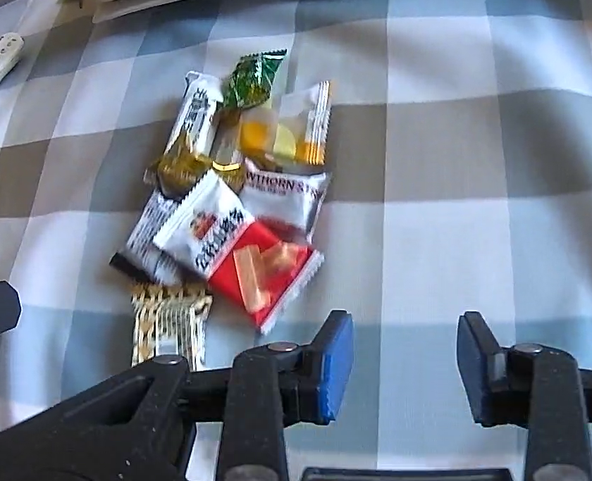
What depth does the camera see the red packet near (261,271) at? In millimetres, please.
around 268 millimetres

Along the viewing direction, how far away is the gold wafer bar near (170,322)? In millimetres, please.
around 265 millimetres

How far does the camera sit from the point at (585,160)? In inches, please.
around 9.6 inches

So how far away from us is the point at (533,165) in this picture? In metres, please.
around 0.256 metres

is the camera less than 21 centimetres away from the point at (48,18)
no

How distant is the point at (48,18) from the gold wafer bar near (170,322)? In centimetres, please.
around 36.5 centimetres

